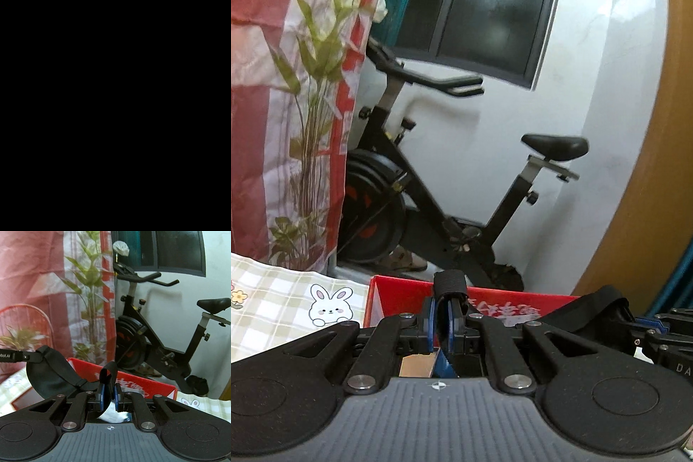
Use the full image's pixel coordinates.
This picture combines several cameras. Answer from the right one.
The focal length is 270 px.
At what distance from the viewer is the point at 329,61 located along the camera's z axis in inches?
21.32

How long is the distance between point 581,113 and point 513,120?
1.113 feet

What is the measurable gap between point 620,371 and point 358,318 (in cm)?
38.7

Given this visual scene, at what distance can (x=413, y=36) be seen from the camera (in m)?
1.092

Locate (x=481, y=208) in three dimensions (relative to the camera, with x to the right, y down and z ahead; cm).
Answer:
(9.5, -10.7, 130.3)

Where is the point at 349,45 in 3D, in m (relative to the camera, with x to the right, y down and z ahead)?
(-0.313, -0.545, 0.580)

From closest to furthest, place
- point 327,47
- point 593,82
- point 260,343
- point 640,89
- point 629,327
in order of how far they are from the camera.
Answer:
point 629,327, point 260,343, point 327,47, point 640,89, point 593,82

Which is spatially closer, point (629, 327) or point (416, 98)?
point (629, 327)

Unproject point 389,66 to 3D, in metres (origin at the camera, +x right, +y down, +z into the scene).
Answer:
(-0.197, -0.476, 0.634)

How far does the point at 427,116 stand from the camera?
1140 millimetres

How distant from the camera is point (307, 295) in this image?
14.79 inches

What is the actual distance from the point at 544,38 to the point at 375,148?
95.8 centimetres

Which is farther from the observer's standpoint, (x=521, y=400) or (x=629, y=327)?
(x=629, y=327)

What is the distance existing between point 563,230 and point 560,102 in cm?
58.6

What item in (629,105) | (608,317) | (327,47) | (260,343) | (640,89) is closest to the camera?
(608,317)

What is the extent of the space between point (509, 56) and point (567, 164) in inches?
24.02

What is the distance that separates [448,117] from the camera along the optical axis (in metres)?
1.137

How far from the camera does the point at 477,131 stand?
1.157 m

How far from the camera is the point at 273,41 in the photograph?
323 millimetres

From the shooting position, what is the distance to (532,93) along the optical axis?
42.04 inches

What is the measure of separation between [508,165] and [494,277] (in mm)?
544

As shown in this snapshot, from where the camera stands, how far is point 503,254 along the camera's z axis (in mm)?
1408

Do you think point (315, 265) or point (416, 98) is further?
point (416, 98)
